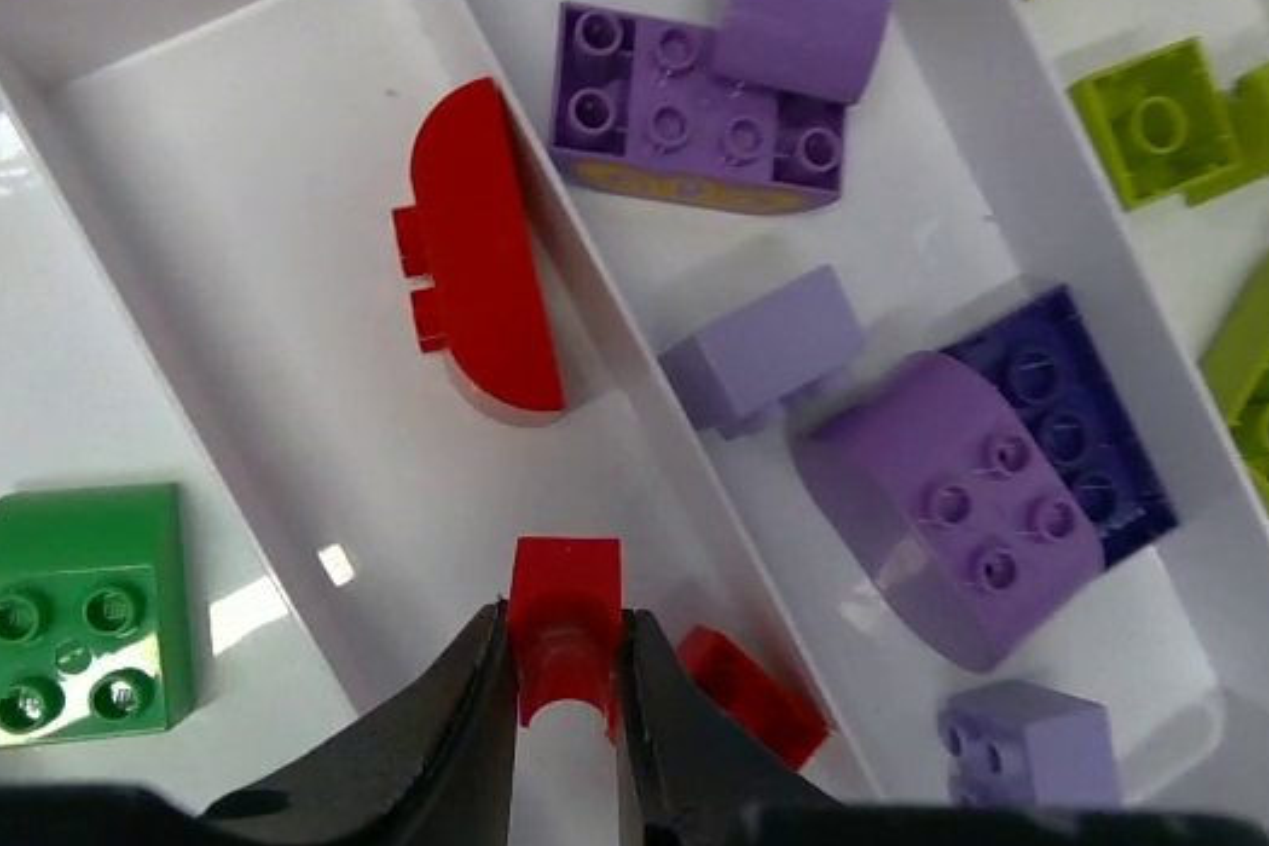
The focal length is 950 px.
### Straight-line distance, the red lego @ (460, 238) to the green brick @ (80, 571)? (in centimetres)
Estimated: 9.4 cm.

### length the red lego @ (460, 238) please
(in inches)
I'd put the red lego @ (460, 238) at 2.2 in.

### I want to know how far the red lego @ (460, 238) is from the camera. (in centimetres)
Close to 17.3 cm.

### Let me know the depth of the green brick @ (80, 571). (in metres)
Depth: 0.174 m.

